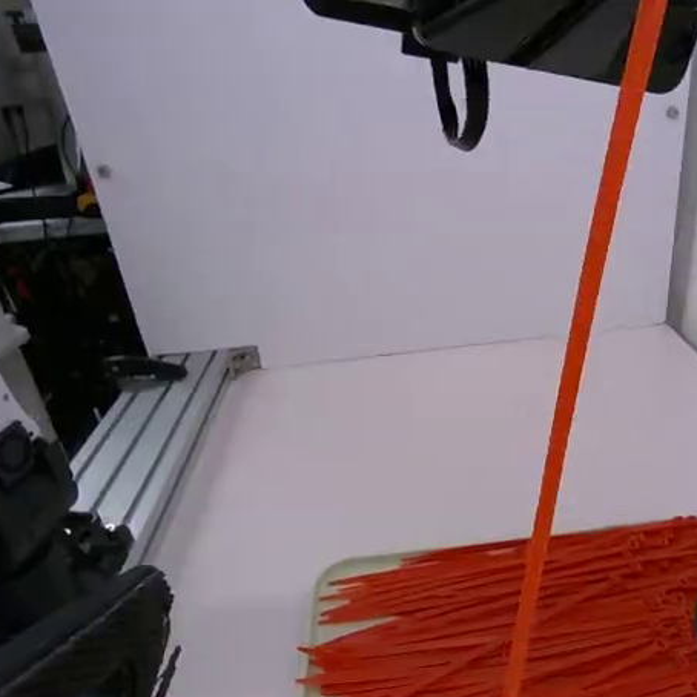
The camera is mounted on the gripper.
Query: The strap at 478,77 — how far ahead of the fingertips along the approach axis?
Result: ~156 millimetres
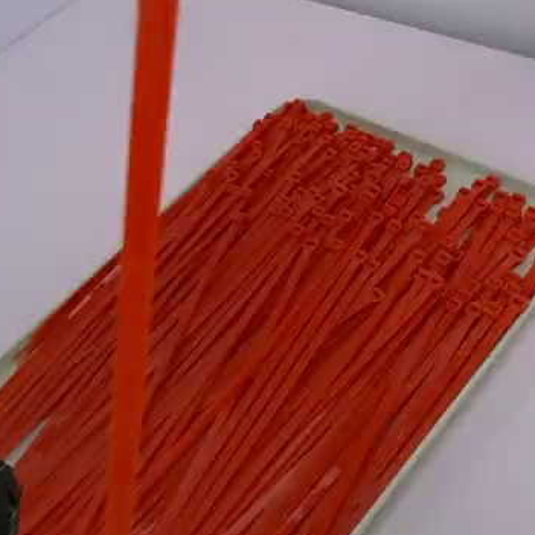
Query: The tray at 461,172 — how far ahead of the fingertips along the approach axis?
Result: ~330 millimetres
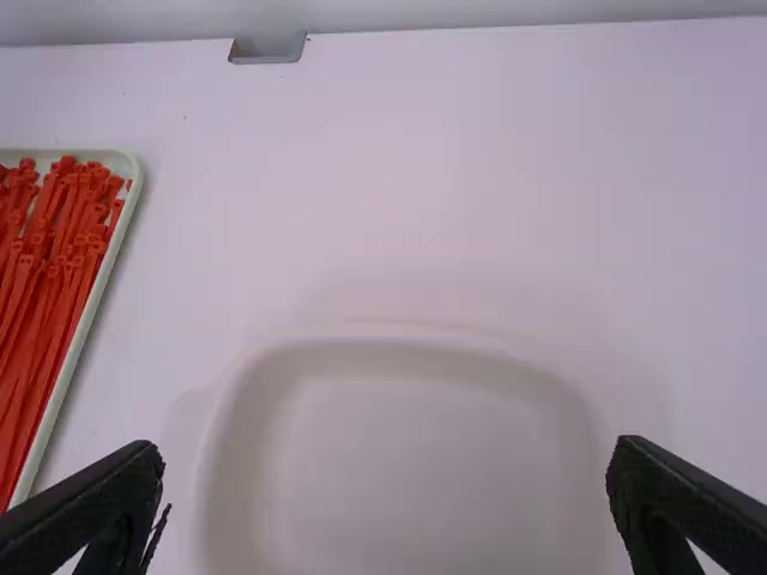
Query: The white shallow dish at 481,482 — how far ahead of the fingertips along the approach axis?
Result: ~99 millimetres
